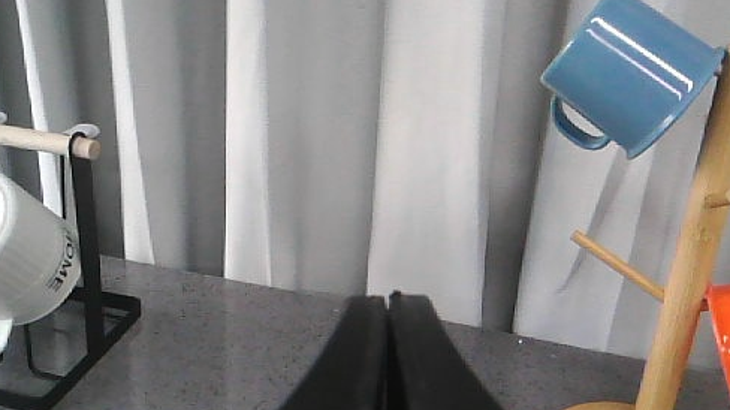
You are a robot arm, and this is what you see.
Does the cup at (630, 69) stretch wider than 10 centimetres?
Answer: No
